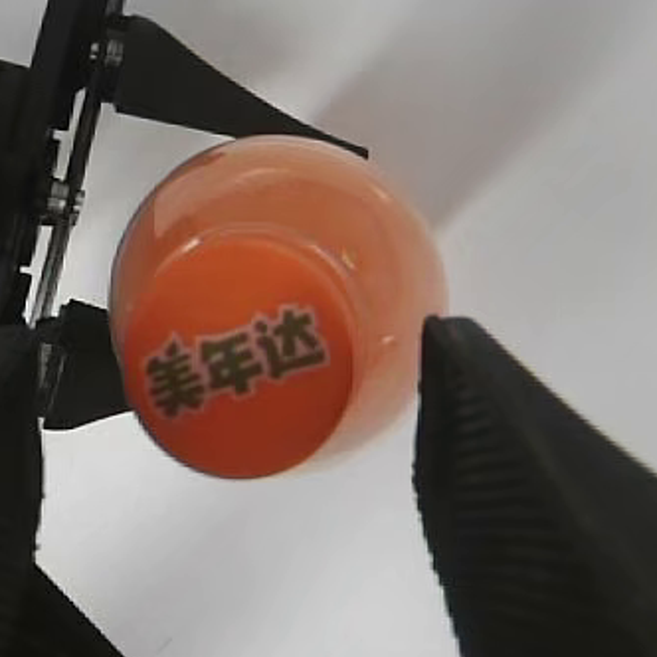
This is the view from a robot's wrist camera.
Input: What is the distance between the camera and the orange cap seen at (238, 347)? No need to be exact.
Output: 0.12 m
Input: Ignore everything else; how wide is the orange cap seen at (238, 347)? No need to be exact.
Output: 0.03 m
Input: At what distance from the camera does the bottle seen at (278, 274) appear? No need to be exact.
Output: 0.12 m
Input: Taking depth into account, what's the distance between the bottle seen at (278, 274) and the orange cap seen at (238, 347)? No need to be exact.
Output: 0.01 m
